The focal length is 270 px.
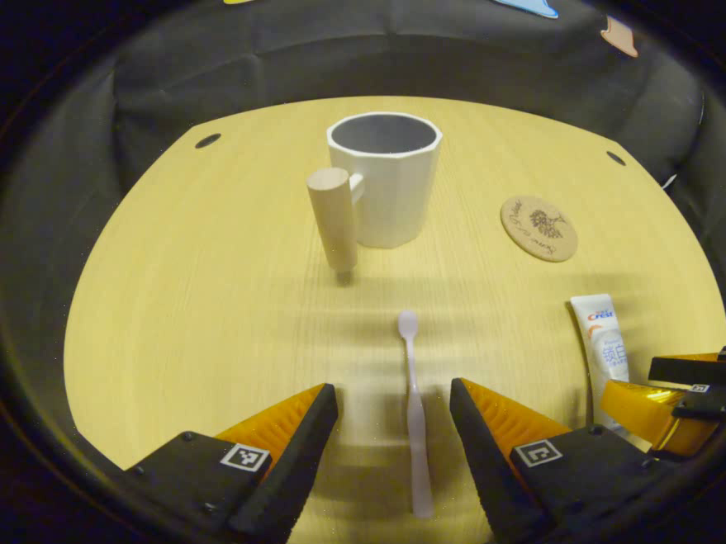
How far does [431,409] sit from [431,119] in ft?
1.702

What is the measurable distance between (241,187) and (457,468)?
1.396 ft

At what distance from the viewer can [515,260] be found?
236 millimetres

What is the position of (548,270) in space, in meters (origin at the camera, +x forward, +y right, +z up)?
(0.227, 0.192, 0.003)

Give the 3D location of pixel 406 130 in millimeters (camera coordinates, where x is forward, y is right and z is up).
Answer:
(202, 36, 144)

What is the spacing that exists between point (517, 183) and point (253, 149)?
1.387ft

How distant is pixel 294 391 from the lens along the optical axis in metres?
0.182

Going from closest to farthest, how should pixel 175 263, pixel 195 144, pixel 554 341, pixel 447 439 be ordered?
1. pixel 447 439
2. pixel 554 341
3. pixel 175 263
4. pixel 195 144

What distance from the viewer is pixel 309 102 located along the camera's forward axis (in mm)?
500

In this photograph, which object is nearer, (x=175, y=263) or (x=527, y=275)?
(x=527, y=275)

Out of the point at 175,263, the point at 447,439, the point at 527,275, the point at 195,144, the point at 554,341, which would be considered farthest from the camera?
the point at 195,144

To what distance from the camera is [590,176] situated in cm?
31.9

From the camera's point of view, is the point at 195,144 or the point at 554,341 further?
the point at 195,144

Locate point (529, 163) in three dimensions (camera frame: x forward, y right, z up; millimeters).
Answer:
(332, 266, 205)

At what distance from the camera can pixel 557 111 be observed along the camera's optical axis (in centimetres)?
42.0

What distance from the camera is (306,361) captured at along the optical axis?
19.6 cm

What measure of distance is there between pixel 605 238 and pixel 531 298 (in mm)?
191

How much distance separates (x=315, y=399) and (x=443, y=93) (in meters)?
0.693

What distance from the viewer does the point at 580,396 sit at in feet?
0.498

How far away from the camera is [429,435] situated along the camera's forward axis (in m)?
0.157

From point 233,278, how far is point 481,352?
0.240 m

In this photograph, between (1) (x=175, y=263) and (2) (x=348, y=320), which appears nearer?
(2) (x=348, y=320)

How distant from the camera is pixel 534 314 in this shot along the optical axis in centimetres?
20.3
